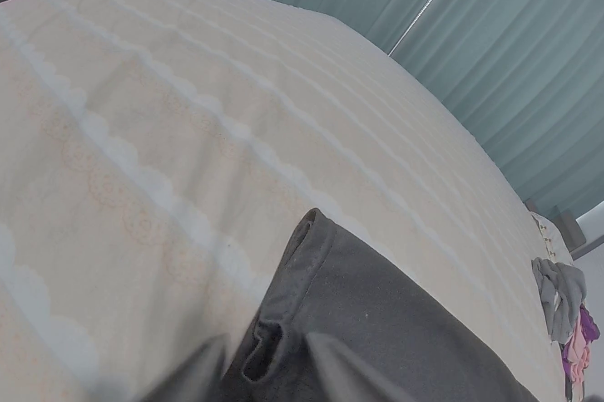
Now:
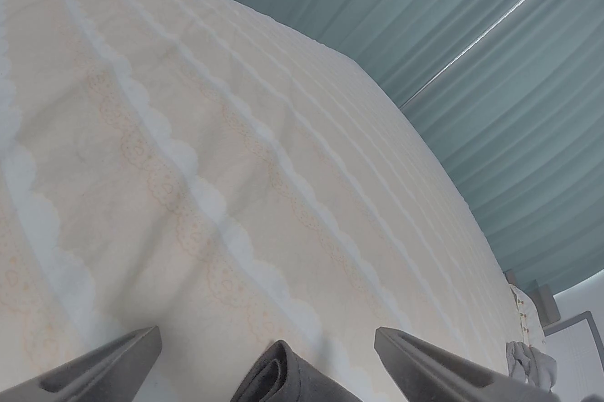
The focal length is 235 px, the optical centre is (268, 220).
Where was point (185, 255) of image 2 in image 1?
[229, 162]
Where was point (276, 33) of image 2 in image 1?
[254, 6]
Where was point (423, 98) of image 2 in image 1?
[411, 39]
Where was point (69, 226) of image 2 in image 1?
[144, 152]
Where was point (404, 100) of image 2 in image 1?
[393, 44]
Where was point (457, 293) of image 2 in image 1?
[468, 204]
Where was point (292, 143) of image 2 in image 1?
[290, 88]
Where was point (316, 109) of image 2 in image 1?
[305, 62]
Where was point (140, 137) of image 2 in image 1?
[176, 95]
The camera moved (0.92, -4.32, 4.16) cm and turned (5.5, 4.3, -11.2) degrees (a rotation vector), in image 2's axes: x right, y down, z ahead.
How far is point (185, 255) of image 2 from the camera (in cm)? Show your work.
Match in image 1: (229, 162)
Lens distortion: small
With the camera's turn undone = (229, 162) rotated by (-5.5, -4.3, 11.2) degrees = (222, 177)
Shift in y = 177 − 255 = -78 px
Pixels from centre = 177 − 220 = -43 px
Depth = (focal length × move down − pixels from centre × move ahead) / shift = (235 × (-4.32) − (-43) × 4.16) / (-78) = (-1015.2 − (-178.88)) / (-78) = -836.32 / (-78) = 10.7 cm
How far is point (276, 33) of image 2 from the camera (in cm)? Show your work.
Match in image 1: (254, 6)
Lens distortion: too large to triangulate
Estimated depth ≈ 42.0 cm
